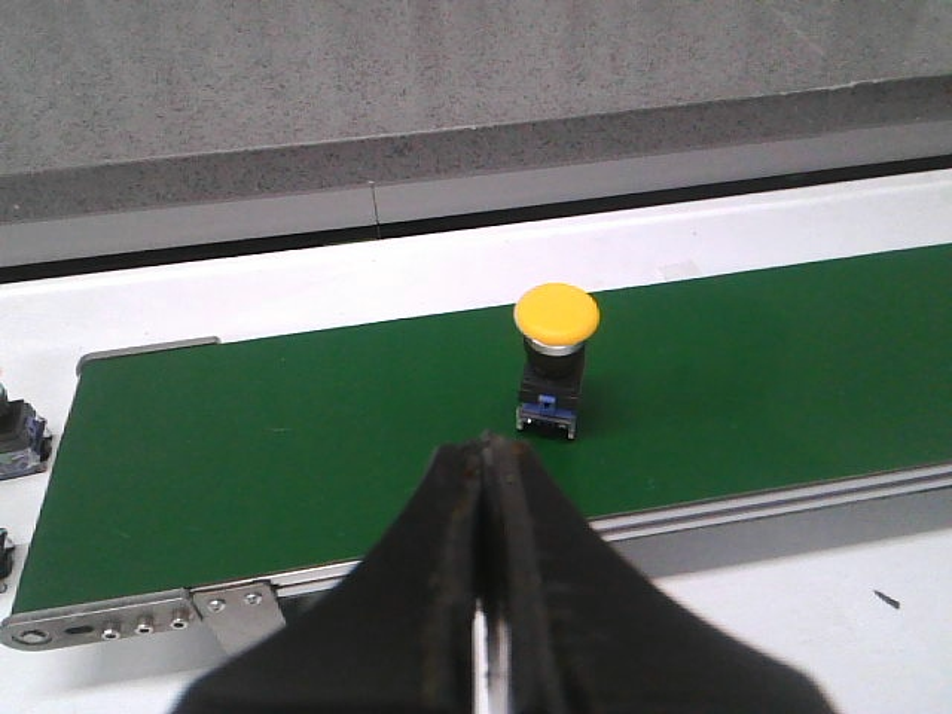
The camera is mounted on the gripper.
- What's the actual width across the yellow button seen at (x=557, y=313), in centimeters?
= 3.6
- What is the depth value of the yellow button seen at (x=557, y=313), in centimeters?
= 31.6
